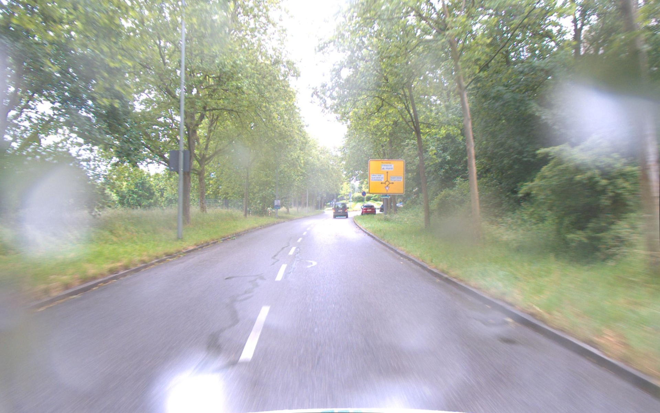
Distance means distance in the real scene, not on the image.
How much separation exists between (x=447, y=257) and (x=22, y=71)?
17.4m

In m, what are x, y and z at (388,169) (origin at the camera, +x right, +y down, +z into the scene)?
(4.05, -2.46, 42.52)

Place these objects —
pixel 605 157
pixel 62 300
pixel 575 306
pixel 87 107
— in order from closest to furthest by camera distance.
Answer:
pixel 575 306, pixel 62 300, pixel 605 157, pixel 87 107

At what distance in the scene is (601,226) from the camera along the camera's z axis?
39.8 ft

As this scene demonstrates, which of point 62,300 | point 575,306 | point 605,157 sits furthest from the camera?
point 605,157

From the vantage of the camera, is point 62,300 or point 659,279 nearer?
point 659,279

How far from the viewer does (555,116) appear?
1931cm

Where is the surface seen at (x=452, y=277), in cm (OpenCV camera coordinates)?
(248, 151, 1172)

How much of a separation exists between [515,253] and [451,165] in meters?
25.0

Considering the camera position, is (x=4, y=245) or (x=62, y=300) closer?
(x=62, y=300)

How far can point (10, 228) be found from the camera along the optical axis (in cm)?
1535

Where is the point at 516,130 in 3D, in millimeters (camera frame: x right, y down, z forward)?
(6891, -2638, 21158)

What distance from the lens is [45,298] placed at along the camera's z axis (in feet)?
29.3

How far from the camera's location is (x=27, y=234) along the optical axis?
1480 cm

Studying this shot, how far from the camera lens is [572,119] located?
61.5 feet

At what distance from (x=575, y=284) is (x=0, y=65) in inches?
757

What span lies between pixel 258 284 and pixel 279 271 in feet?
6.57

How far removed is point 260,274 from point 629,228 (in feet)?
25.8

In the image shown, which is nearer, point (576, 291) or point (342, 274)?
point (576, 291)

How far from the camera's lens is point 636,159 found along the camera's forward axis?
12445mm

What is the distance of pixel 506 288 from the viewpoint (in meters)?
9.23

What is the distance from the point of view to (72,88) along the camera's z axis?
20821 millimetres

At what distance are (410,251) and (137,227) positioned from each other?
550 inches
